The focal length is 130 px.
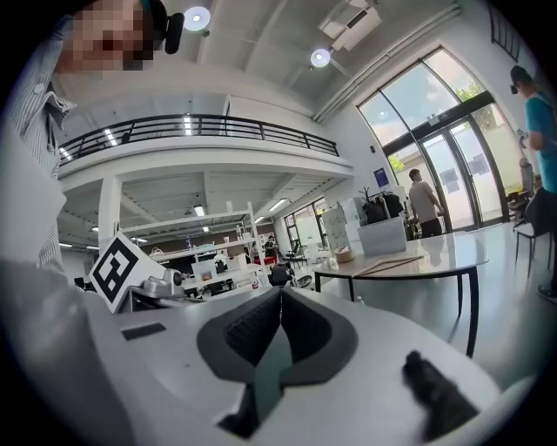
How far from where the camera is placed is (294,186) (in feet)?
14.271

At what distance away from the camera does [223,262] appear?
6.607 ft

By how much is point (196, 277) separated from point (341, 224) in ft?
12.877

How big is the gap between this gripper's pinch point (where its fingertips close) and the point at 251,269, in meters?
1.885

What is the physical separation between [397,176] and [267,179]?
11.686 feet

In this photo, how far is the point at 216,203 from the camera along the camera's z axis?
3.929 meters

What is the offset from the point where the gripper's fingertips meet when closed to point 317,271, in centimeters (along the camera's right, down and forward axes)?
(29.4, 34.2, 89.5)

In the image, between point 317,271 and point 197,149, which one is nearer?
point 317,271

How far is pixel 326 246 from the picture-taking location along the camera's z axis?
536.2 centimetres

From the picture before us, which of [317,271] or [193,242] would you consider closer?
[317,271]

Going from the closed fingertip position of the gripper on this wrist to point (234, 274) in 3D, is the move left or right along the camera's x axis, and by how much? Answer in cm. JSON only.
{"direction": "left", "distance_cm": 63.2}

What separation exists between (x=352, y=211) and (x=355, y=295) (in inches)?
102.20

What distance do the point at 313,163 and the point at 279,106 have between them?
8.301 feet

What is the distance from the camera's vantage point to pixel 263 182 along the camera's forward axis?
11.427ft

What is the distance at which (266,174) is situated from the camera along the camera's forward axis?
3.121 m

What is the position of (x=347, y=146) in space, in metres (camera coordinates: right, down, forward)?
(2.131, -2.436, 3.634)

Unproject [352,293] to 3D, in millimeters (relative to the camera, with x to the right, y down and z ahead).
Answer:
(860, 854, 1358)

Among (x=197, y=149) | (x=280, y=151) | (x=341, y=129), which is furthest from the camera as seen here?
(x=341, y=129)

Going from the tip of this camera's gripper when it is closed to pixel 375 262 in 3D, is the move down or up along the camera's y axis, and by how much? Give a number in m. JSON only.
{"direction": "down", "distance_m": 0.222}

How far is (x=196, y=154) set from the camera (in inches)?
65.62

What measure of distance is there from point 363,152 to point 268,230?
15.693ft

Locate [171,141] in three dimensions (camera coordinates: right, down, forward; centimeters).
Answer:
(-161.2, -118.8, 141.2)

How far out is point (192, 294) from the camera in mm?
1801

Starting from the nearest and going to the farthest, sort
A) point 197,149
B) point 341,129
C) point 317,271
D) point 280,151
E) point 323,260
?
point 317,271 < point 197,149 < point 280,151 < point 341,129 < point 323,260

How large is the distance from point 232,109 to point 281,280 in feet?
14.480

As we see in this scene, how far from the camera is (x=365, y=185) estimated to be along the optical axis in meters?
3.414

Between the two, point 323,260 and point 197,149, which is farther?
point 323,260
